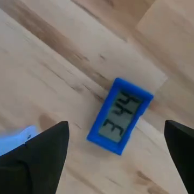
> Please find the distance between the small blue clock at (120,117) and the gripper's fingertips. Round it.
Roughly 2 in
